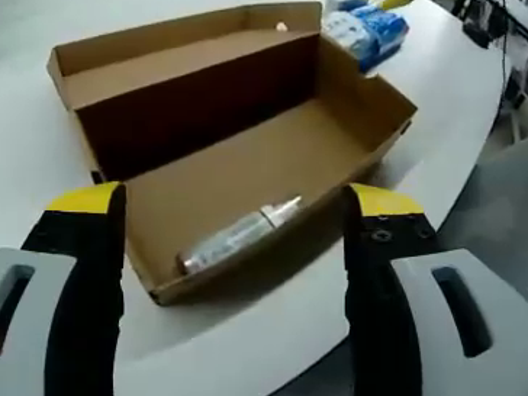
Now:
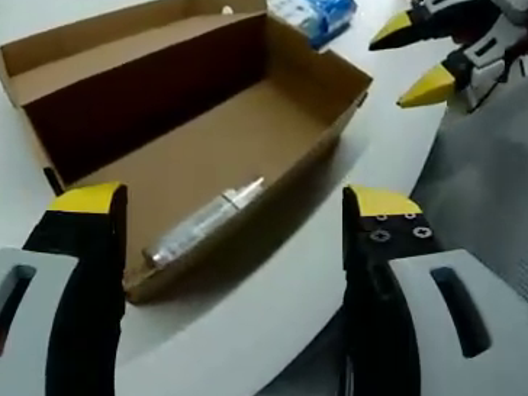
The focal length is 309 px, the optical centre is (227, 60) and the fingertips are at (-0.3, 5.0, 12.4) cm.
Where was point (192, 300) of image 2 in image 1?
[220, 306]
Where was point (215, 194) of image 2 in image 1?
[253, 209]
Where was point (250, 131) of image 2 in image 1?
[293, 150]
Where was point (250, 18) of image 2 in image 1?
[303, 37]
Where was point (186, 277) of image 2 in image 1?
[216, 284]
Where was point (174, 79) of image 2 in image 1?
[225, 93]
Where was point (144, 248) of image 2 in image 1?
[177, 255]
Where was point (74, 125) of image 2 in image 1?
[125, 131]
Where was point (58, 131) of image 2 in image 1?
[108, 136]
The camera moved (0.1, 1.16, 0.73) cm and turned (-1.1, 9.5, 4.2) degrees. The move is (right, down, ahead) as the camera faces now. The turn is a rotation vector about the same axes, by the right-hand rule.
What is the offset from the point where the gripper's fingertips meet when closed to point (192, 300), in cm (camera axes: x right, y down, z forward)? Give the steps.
Same point in image 1: (220, 306)
Lens distortion: too large to triangulate
Depth ≈ 18.2 cm
Right of the camera ≈ -2.7 cm
Down from the camera ≈ 18.4 cm
From the fingertips = (right, down, depth) - fingertips = (-2.7, 18.4, 18.2) - (-0.3, 5.0, 12.4) = (-2.4, 13.4, 5.8) cm
Is that point where the fingertips would close? no
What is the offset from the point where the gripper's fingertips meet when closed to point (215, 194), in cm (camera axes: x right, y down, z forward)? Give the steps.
Same point in image 1: (253, 209)
Lens distortion: too large to triangulate
Depth ≈ 26.1 cm
Right of the camera ≈ -1.0 cm
Down from the camera ≈ 12.2 cm
From the fingertips = (right, down, depth) - fingertips = (-1.0, 12.2, 26.1) - (-0.3, 5.0, 12.4) = (-0.7, 7.2, 13.7) cm
Is that point where the fingertips would close? no
